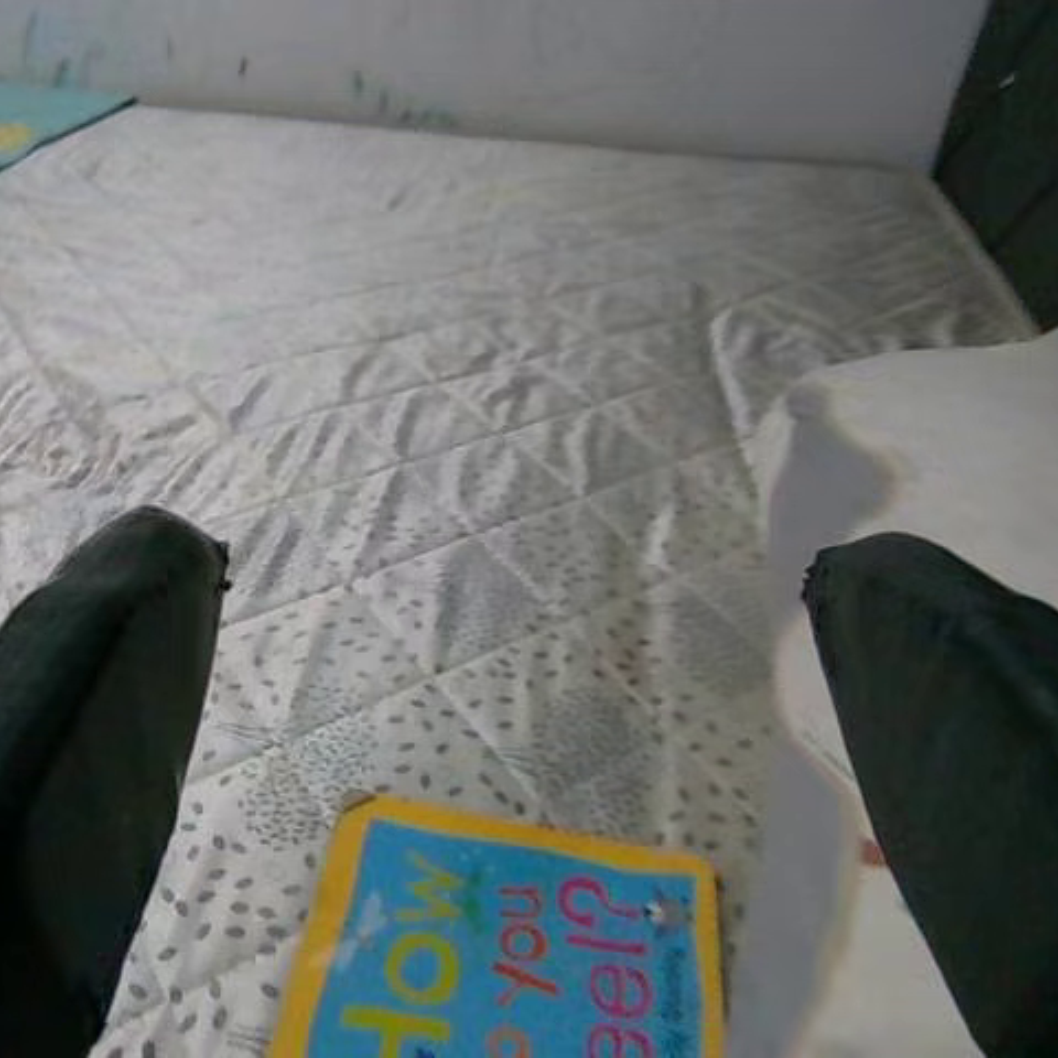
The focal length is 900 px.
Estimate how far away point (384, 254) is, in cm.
100.0
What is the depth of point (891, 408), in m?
0.529
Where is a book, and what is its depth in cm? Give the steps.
Position in the image: (466, 935)
Edge pixels: (307, 926), (717, 926)
Span in pixels = 717 - 307 = 410 px
Physical span ~ 18.9 cm
Depth = focal length * physical span / span in pixels = 900 * 18.9 / 410 = 41.5 cm
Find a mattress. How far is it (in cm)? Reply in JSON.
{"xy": [457, 380], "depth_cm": 79.4}
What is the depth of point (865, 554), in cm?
9.4
